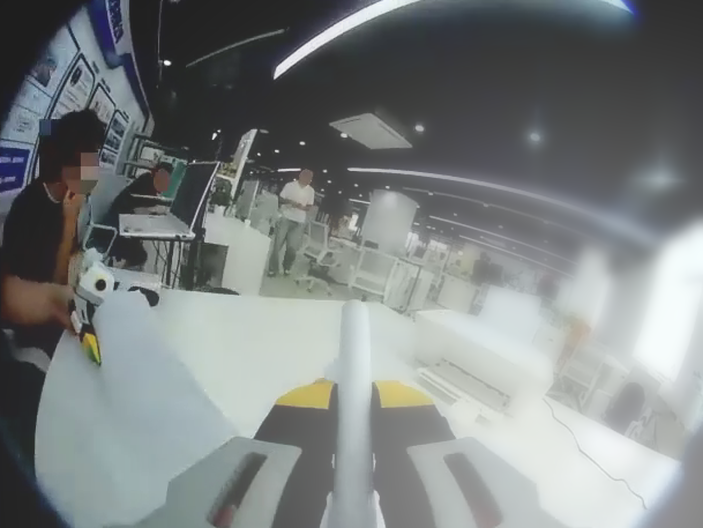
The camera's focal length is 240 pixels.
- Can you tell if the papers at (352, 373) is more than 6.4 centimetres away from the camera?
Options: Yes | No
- Yes
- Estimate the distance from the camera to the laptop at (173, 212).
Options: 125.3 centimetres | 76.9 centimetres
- 76.9 centimetres
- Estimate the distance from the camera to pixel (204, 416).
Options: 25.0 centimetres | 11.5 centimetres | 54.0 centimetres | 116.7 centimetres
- 25.0 centimetres
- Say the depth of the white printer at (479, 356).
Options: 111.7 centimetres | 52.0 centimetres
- 52.0 centimetres
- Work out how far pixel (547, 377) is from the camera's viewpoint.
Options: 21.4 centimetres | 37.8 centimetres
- 37.8 centimetres
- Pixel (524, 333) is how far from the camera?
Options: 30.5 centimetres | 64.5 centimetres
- 64.5 centimetres
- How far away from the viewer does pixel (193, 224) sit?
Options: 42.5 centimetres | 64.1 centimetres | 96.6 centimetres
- 64.1 centimetres
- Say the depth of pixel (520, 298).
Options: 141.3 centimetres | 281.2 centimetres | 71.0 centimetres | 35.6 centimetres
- 71.0 centimetres
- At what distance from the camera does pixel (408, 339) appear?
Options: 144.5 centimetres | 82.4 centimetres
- 82.4 centimetres
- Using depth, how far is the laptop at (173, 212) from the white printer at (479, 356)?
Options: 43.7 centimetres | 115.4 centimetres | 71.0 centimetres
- 115.4 centimetres
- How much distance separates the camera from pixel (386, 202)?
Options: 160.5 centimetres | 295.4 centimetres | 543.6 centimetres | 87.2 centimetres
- 543.6 centimetres
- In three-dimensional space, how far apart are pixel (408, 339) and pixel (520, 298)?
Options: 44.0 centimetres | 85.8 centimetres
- 44.0 centimetres
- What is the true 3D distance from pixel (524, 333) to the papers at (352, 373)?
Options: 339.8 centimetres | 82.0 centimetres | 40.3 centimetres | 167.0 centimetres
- 82.0 centimetres
